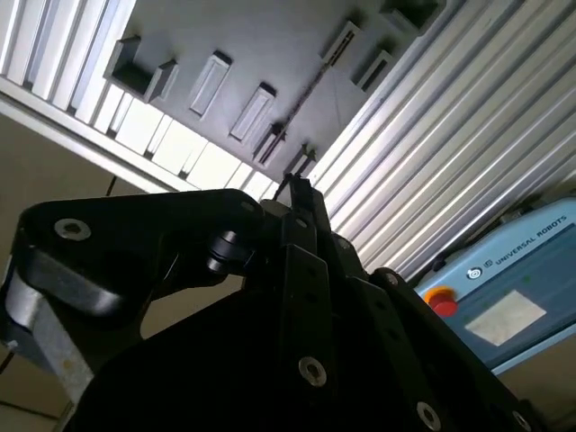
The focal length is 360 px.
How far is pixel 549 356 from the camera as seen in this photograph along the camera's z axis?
53.2cm

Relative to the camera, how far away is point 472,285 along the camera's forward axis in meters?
0.402

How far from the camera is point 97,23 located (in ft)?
0.987

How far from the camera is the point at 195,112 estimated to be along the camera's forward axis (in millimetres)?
324

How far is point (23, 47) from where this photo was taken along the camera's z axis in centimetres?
31.0

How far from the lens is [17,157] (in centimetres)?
36.4

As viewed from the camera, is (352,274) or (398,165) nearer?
(352,274)

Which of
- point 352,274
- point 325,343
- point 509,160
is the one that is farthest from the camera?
point 509,160

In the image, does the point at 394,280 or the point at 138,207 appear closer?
the point at 138,207

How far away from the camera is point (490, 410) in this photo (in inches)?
3.01

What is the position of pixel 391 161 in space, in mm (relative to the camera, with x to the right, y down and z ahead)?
(107, -55, 367)

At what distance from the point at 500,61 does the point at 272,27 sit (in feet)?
0.679

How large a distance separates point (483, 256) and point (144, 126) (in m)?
0.377

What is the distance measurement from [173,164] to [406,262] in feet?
0.966

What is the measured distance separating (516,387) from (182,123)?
0.643m

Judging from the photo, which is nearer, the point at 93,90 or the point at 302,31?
the point at 302,31

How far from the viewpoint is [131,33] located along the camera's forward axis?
0.299 m

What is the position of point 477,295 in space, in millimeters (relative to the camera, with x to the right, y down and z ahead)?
(225, 95, 418)

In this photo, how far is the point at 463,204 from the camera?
39.5 centimetres

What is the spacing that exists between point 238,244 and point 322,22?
10.18 inches

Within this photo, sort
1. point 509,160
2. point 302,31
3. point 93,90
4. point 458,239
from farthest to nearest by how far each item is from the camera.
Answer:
point 458,239
point 509,160
point 93,90
point 302,31

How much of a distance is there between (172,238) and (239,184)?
295mm

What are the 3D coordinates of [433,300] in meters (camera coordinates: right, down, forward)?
(0.166, 0.096, 0.403)
